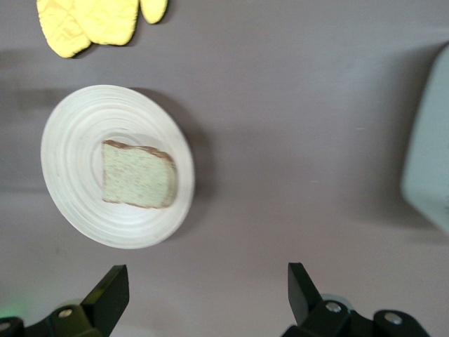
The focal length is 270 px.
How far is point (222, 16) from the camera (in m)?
0.419
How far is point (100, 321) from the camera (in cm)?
11.7
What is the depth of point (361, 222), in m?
0.453
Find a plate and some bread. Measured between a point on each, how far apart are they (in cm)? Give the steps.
Plate: at (97, 114), depth ~ 47.2 cm
Bread: at (139, 173), depth ~ 48.4 cm
Gap in the image plane ~ 12.6 cm
Depth gap = 48.4 - 47.2 = 1.2 cm
Straight-line distance = sqrt(gap in the image plane**2 + depth gap**2) = sqrt(12.6**2 + 1.2**2) = 12.7 cm
